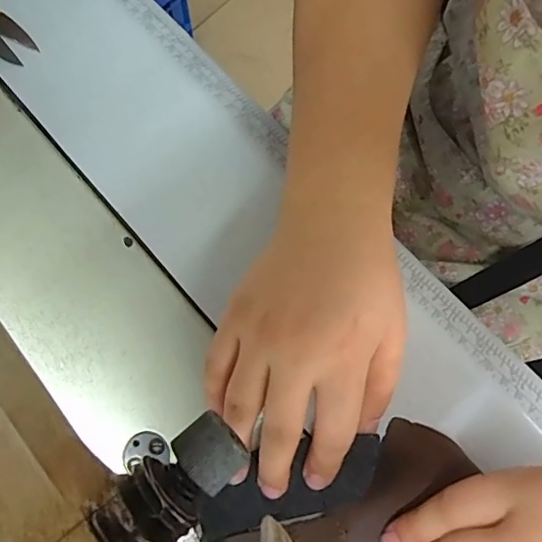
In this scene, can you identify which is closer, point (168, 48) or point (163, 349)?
point (163, 349)

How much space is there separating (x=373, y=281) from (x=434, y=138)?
8.43 inches

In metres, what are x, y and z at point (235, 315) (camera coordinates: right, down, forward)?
(-0.019, 0.022, 0.251)

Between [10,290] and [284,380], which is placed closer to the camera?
[284,380]

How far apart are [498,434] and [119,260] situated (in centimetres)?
23.3

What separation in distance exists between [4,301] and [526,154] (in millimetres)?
304

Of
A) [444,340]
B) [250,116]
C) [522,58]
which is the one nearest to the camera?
[522,58]

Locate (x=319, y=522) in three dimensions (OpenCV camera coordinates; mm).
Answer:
(23, 128, 261)

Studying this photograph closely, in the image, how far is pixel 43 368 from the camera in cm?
27.5

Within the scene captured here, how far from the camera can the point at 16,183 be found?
0.297 m

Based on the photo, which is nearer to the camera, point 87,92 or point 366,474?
point 366,474

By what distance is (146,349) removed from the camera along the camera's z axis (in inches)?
11.05

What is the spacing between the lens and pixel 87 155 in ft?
0.995

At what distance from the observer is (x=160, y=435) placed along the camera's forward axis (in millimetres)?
271

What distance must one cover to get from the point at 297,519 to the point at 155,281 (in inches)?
5.86

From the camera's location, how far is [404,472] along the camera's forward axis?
10.26 inches

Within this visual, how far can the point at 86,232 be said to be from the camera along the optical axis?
0.961ft

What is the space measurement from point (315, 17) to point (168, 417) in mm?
241

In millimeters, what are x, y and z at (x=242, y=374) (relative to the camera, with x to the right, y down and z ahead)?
(-15, 50, 243)

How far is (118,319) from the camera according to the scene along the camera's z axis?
28.2 cm

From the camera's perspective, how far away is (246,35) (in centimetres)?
109.2

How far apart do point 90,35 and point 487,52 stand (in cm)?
24.0

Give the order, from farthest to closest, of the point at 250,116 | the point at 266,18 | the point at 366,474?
1. the point at 266,18
2. the point at 250,116
3. the point at 366,474
